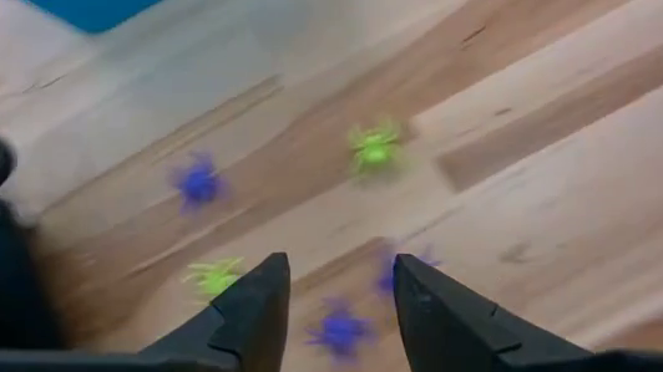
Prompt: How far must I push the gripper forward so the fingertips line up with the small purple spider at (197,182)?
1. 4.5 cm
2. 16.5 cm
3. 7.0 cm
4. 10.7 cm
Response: 4

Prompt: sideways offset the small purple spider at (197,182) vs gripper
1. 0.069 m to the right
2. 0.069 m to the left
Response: 2

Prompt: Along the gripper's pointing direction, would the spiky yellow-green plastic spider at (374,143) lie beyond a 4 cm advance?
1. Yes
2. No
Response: 1

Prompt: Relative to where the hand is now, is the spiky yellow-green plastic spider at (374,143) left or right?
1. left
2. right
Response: 2

